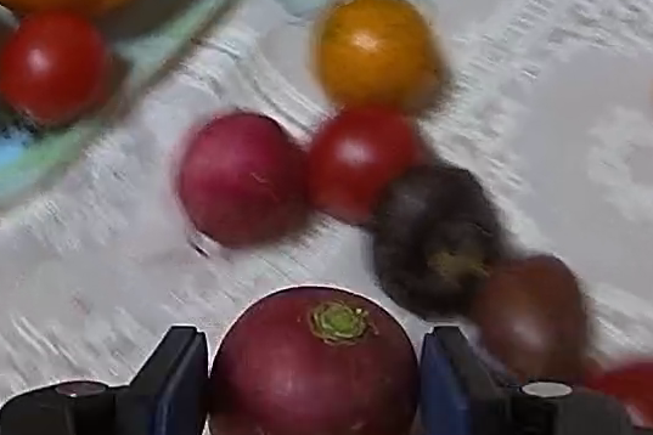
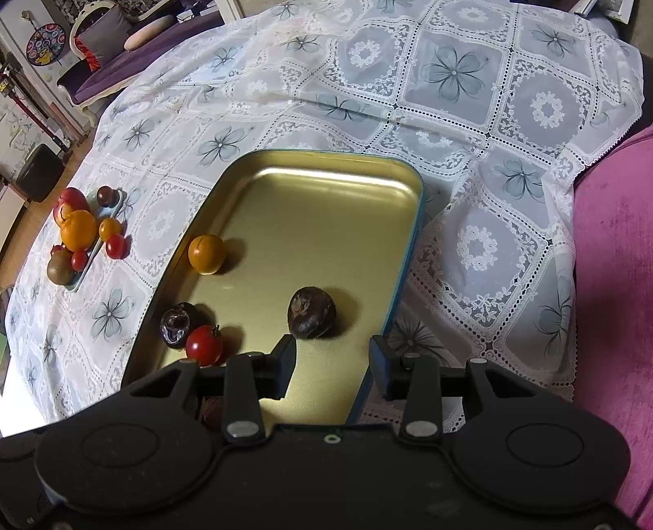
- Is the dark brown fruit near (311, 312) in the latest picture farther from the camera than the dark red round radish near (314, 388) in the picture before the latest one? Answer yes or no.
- yes
